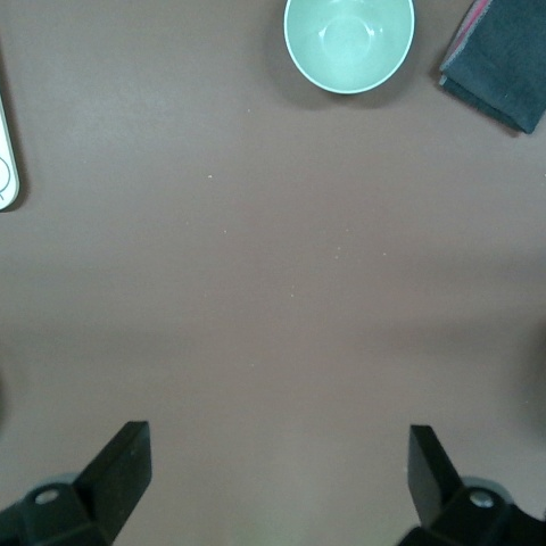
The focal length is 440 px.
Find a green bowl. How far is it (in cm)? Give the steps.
Position in the image: (348, 44)
Endpoints: (288, 47), (408, 47)
Apparent size = 408 - 288 = 120 px
Actual size ≈ 11.4 cm
Depth = focal length · actual size / apparent size = 440 · 11.4 / 120 = 41.8 cm
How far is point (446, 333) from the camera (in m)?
0.524
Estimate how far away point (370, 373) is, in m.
0.538
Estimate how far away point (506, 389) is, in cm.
53.8
